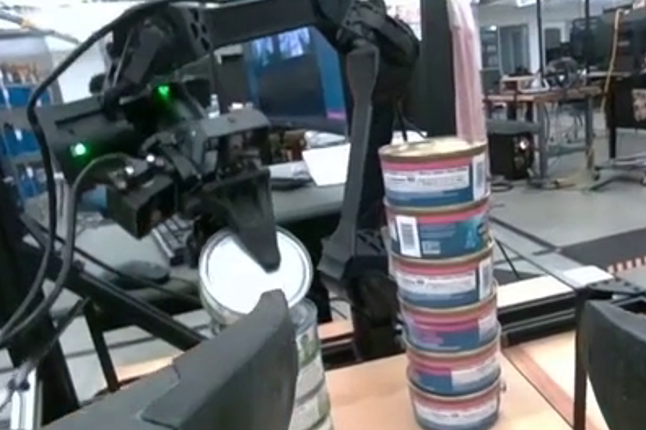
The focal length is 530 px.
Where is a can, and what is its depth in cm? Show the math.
Location: (433, 168)
Edges: (383, 177), (485, 168)
Size in pixels = sqrt((485 - 383)**2 + (177 - 168)**2) = 102 px
Actual size ~ 7.7 cm
Distance from the camera = focal length * actual size / size in pixels = 530 * 7.7 / 102 = 40.0 cm
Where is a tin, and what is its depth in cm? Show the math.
Location: (459, 416)
Edges: (413, 412), (501, 407)
Size in pixels = sqrt((501 - 413)**2 + (412 - 407)**2) = 88 px
Actual size ~ 7.7 cm
Distance from the camera = focal length * actual size / size in pixels = 530 * 7.7 / 88 = 46.4 cm
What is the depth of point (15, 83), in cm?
453.0
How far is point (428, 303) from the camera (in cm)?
41.2
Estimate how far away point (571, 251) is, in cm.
351.6
